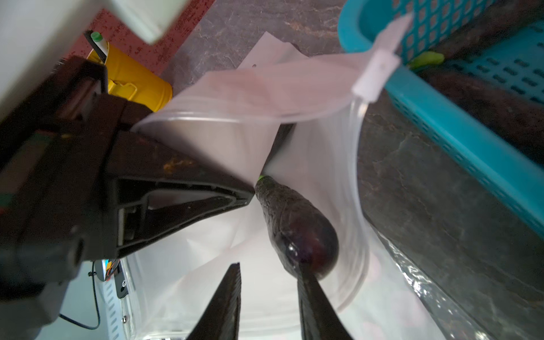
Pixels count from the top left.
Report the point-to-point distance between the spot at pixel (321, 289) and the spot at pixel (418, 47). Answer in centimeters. 21.1 centimetres
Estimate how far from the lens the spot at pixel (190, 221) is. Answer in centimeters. 11.7 centimetres
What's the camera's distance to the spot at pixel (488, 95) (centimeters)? 14.2 centimetres
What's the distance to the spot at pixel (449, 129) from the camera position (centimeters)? 9.4 centimetres
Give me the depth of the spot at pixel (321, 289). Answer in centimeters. 7.8 centimetres
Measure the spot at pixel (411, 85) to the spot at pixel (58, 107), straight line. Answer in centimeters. 16.6 centimetres
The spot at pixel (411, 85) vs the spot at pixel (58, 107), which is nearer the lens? the spot at pixel (58, 107)
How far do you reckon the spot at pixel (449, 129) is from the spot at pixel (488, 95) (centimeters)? 9.1 centimetres
